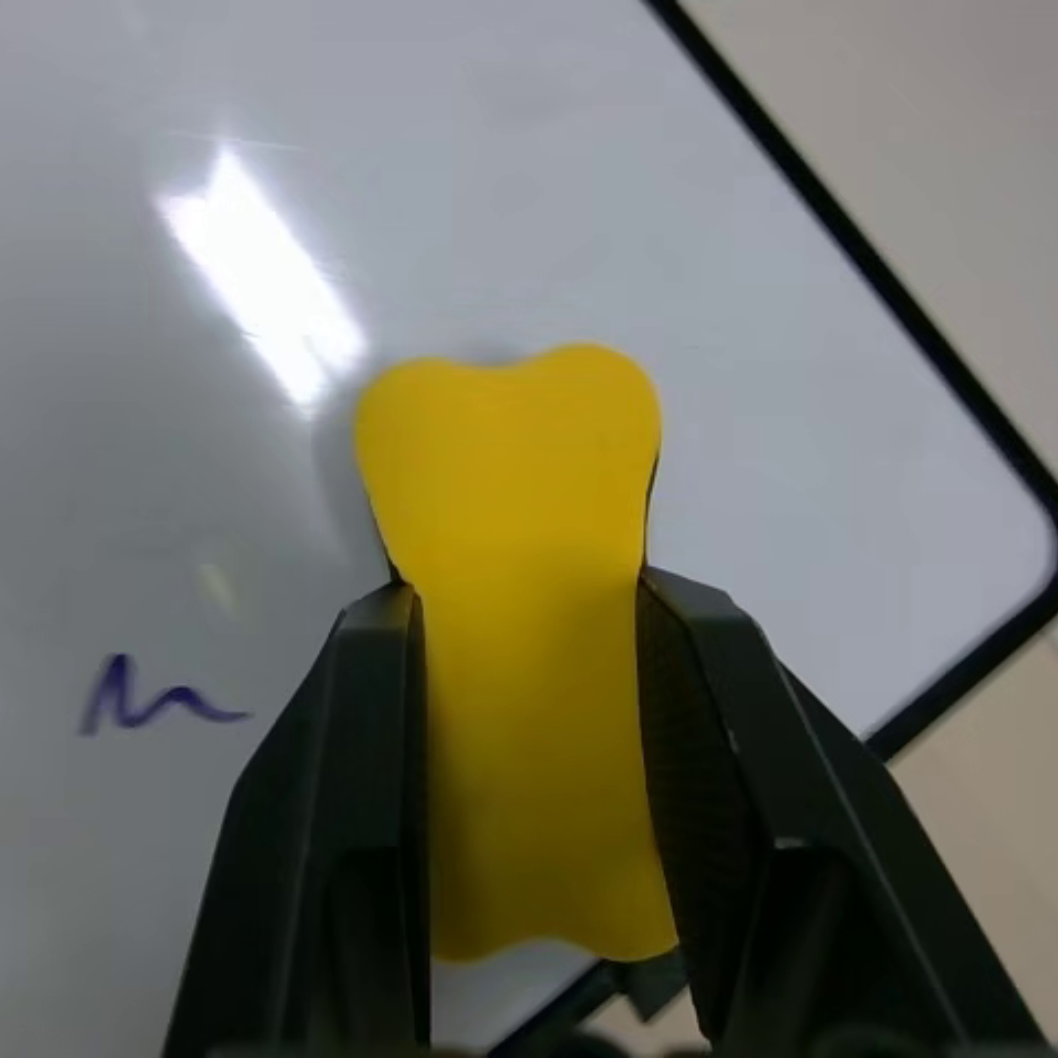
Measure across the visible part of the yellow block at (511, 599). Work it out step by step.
Physical span: about 6.4 cm
Endpoints: (504, 366), (523, 937)
Span in the image = sqrt((523 - 504)^2 + (937 - 366)^2) = 571 px
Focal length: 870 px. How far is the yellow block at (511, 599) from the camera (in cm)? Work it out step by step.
Depth = focal length * physical span / span in the image = 870 * 6.4 / 571 = 9.8 cm
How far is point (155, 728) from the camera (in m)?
0.11
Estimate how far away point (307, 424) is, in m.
0.12
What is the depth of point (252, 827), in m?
0.07
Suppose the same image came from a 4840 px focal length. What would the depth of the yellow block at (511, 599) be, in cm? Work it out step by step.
Depth = focal length * physical span / span in the image = 4840 * 6.4 / 571 = 54.2 cm
